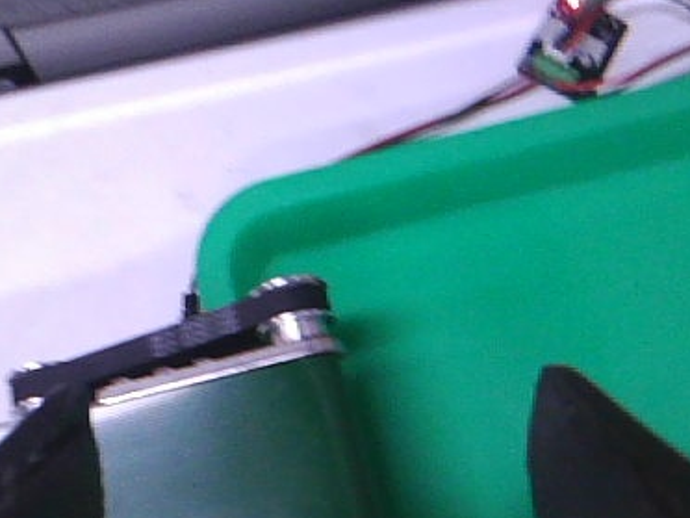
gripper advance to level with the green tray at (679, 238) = 0.24m
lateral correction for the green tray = right
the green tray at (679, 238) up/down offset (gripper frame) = down by 0.07m
